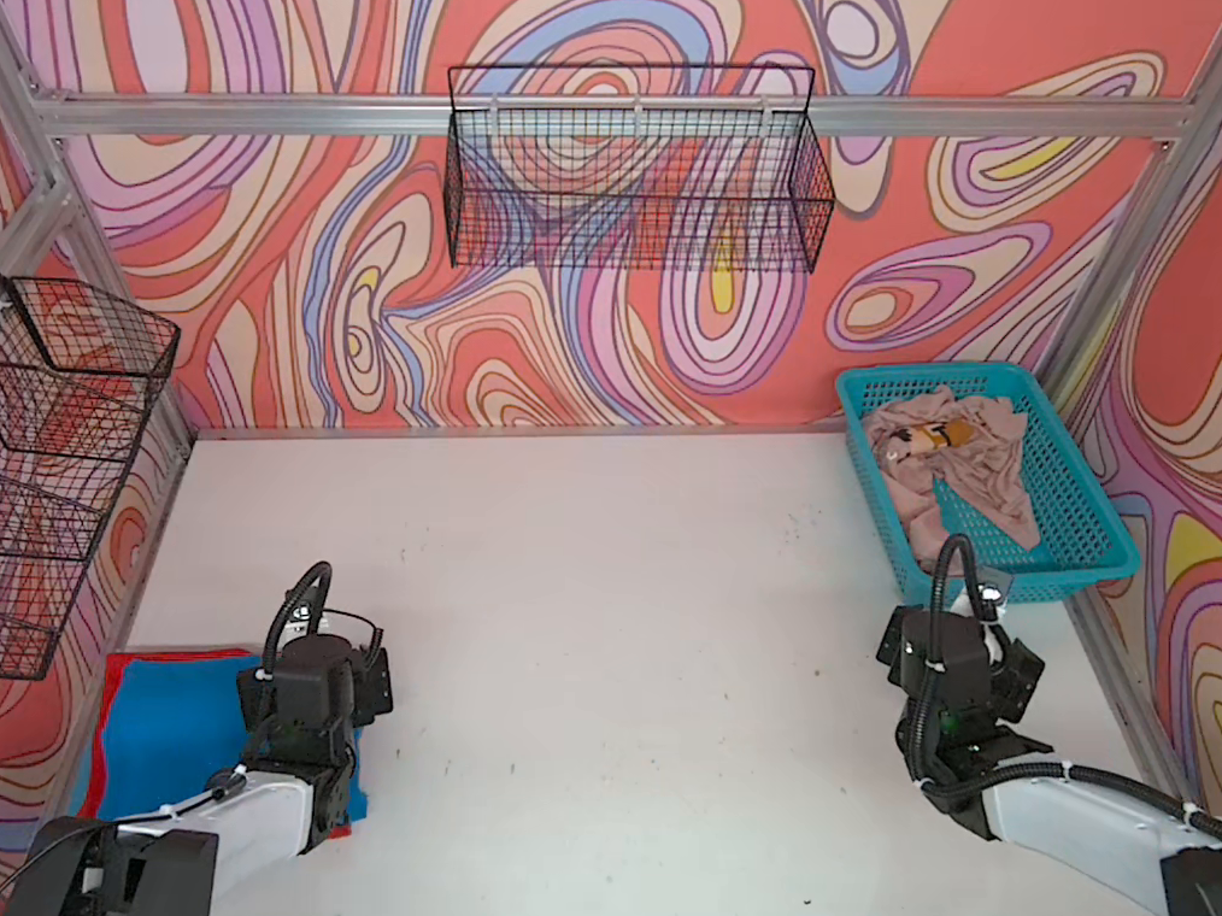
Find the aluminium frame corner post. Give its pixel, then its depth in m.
(1185, 177), 0.973 m
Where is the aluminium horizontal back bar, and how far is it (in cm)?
(53, 106), 89.5 cm
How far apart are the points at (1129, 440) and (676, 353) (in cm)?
56.4
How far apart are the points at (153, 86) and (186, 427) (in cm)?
47.1
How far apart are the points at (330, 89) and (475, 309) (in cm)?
30.2
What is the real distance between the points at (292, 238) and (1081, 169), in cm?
91.8
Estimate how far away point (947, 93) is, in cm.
93.9
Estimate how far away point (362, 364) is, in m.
1.196
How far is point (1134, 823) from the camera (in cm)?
52.4
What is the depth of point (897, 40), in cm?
91.0
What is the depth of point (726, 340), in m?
1.185
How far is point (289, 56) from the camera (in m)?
0.905
